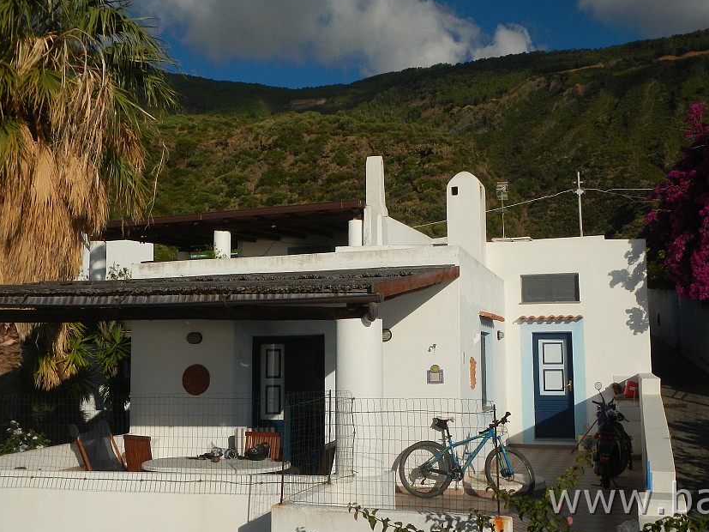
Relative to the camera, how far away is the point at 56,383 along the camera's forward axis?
1182 cm

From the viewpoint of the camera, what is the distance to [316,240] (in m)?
19.3

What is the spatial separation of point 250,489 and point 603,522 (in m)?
3.85

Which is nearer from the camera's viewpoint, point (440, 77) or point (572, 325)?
point (572, 325)

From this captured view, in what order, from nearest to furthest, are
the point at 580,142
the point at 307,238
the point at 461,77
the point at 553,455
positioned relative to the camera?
the point at 553,455, the point at 307,238, the point at 580,142, the point at 461,77

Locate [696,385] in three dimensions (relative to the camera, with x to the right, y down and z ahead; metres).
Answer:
(7.28, 2.54, 15.54)

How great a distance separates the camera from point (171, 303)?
7386mm

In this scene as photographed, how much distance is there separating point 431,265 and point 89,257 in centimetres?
1219

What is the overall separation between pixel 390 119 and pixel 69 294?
4612 cm

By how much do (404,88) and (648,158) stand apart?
30.5 metres

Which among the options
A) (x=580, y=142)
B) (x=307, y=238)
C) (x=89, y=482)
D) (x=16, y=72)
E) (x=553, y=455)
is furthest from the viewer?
(x=580, y=142)

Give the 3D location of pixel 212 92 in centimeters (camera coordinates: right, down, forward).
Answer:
(-1417, -1733, 7451)

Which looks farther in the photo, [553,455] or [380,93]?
[380,93]

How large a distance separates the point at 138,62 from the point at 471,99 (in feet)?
175

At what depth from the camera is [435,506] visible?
7.59 m

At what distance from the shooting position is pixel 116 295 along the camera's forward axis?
7797mm

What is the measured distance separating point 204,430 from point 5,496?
2.94 m

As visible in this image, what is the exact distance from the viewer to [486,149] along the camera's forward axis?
173ft

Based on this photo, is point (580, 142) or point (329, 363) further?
point (580, 142)

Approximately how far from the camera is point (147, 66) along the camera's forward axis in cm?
1110

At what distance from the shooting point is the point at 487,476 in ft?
23.0

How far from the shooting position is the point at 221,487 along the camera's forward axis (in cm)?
757

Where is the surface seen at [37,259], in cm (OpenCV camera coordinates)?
(-426, -9, 1014)
